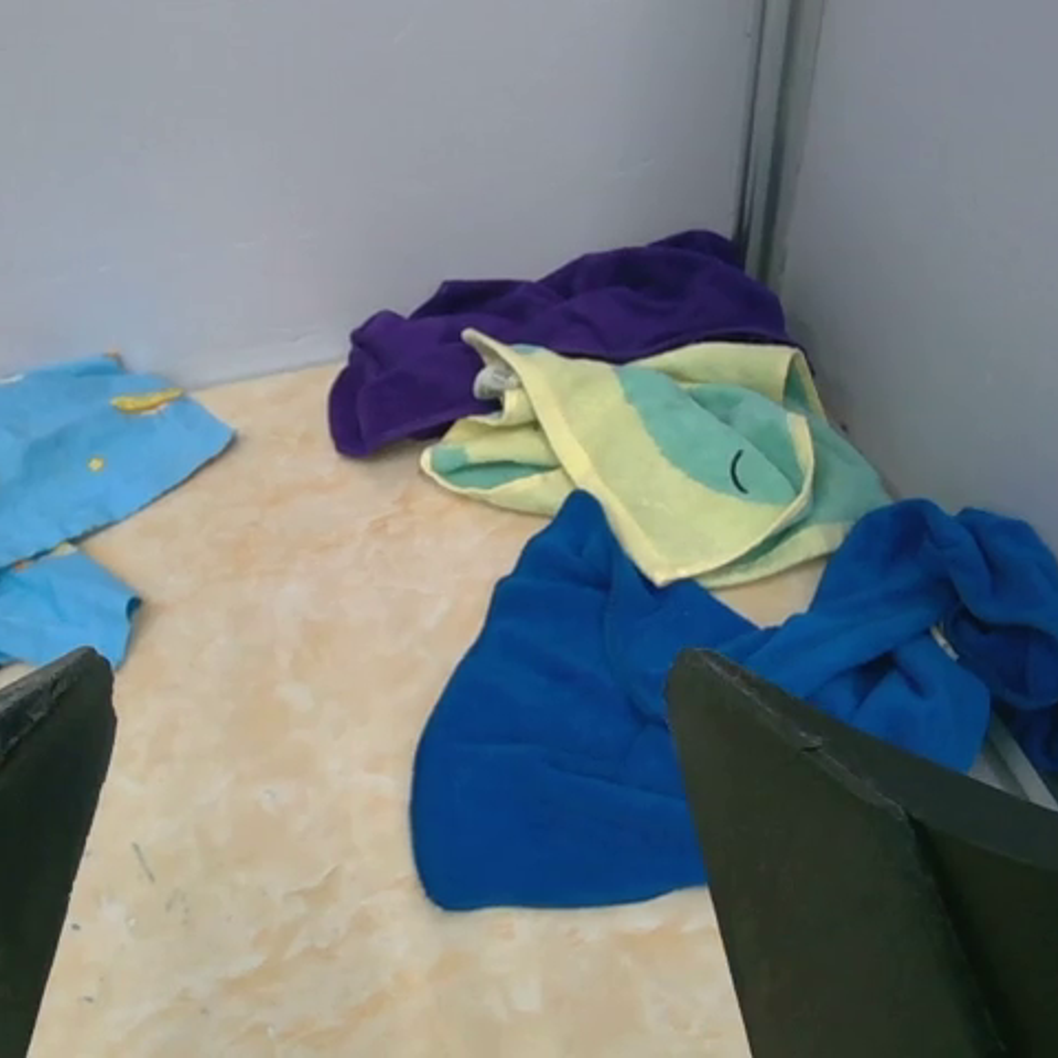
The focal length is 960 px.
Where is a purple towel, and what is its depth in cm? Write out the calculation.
Position in the image: (569, 320)
Edge pixels: (332, 389), (752, 278)
Apparent span = sqrt((752 - 332)^2 + (389 - 278)^2) = 434 px
Real span: about 29.3 cm
Depth = focal length * real span / apparent span = 960 * 29.3 / 434 = 64.8 cm
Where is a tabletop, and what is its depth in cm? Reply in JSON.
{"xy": [258, 640], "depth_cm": 52.7}
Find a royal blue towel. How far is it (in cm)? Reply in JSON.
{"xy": [587, 728], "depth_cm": 45.2}
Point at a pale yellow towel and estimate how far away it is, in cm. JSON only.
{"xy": [677, 452], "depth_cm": 53.9}
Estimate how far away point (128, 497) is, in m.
0.621
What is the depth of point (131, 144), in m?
0.608
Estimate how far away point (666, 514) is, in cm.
52.0
